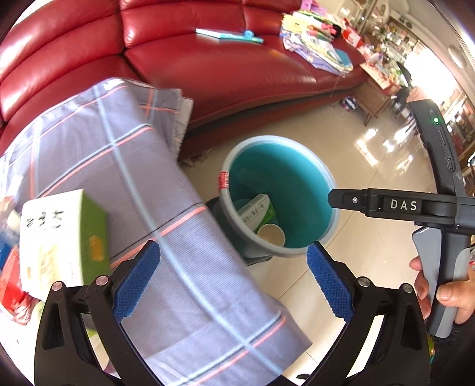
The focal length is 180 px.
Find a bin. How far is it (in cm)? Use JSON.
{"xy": [327, 178], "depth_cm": 34.5}
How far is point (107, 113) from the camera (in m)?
0.246
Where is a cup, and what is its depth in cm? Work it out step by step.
Position in the image: (272, 235)
Edges: (260, 227), (285, 240)
Span in the image = √((285 - 260)² + (240 - 227)²) = 28 px
Physical span ≈ 7.2 cm
Depth = focal length × physical span / span in the image = 180 × 7.2 / 28 = 46.3 cm
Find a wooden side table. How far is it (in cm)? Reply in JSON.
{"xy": [374, 98], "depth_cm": 112.2}
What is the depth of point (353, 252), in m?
0.761
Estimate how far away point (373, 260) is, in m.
0.760
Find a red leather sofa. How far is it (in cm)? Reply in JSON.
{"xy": [208, 65], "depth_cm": 48.3}
